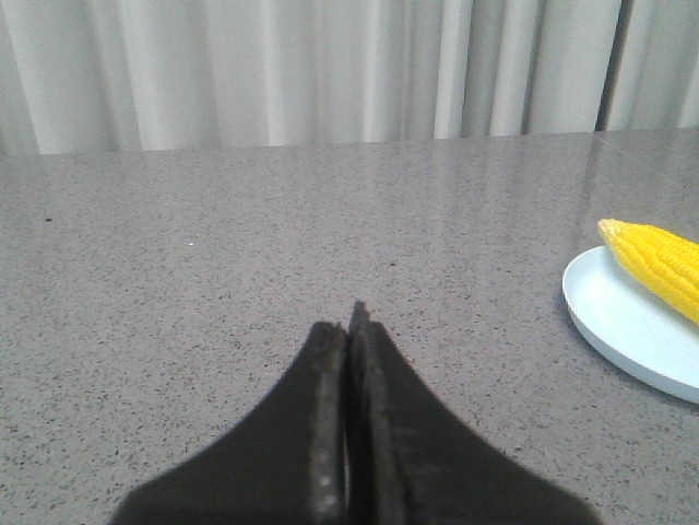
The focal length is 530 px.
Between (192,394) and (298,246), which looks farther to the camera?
(298,246)

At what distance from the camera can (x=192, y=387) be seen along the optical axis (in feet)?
1.106

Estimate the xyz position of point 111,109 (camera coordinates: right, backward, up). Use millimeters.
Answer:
(-325, -735, 175)

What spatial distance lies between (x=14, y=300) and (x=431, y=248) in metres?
0.347

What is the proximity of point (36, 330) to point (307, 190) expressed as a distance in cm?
31.0

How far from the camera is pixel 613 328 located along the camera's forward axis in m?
0.381

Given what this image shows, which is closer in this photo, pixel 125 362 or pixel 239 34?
pixel 125 362

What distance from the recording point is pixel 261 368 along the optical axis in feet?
1.153

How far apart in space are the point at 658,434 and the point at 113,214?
0.509 m

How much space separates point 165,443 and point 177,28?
549mm

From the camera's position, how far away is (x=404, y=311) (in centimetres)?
40.6

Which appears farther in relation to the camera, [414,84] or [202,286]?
[414,84]

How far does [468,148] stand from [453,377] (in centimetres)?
46.1

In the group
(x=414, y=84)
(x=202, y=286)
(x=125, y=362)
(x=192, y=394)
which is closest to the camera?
(x=192, y=394)

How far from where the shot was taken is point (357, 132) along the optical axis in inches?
30.42

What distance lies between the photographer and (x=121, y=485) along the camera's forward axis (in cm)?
27.6

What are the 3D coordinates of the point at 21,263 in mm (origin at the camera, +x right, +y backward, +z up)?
(-290, -475, -22)

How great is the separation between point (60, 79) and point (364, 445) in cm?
75.2

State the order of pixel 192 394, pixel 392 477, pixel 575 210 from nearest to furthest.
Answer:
pixel 392 477 → pixel 192 394 → pixel 575 210

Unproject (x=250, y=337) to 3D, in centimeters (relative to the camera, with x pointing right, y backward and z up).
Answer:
(-7.1, -38.0, -7.0)

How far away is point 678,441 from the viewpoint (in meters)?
0.297

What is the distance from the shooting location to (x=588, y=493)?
270 millimetres

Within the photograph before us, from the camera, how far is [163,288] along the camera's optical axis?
436 mm
